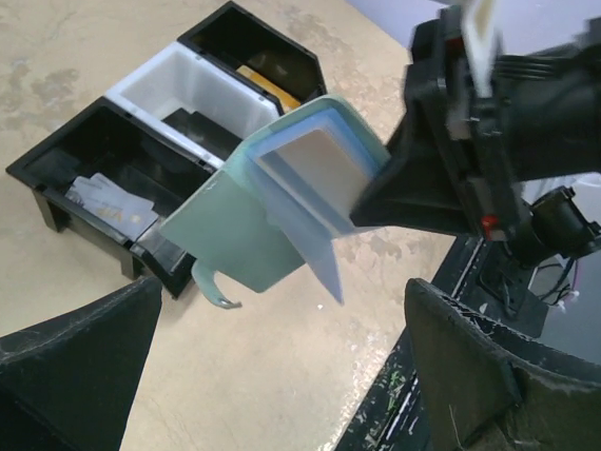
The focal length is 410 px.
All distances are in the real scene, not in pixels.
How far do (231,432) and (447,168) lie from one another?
1.069 ft

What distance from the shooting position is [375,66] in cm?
71.1

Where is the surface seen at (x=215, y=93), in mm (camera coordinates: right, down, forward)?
(-104, -163, 503)

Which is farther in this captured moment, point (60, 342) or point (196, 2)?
point (196, 2)

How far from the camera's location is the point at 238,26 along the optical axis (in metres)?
0.56

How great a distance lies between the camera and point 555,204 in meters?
0.50

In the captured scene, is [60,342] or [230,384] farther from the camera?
[230,384]

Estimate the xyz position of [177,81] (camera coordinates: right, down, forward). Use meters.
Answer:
(-0.154, -0.180, 0.511)

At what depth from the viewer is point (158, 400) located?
0.38 metres

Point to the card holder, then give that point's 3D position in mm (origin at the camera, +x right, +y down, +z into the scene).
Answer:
(269,216), at (-20, -6, 269)

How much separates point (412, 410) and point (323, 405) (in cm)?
10.5

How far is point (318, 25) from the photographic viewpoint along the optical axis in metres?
0.71

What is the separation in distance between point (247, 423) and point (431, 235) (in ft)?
1.14

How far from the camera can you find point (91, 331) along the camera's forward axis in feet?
0.32

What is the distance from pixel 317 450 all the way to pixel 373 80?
561 millimetres

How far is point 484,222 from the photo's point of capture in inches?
8.05

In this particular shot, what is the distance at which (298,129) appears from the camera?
9.14 inches

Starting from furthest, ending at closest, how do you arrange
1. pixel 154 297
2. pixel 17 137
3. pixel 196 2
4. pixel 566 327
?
1. pixel 196 2
2. pixel 566 327
3. pixel 17 137
4. pixel 154 297
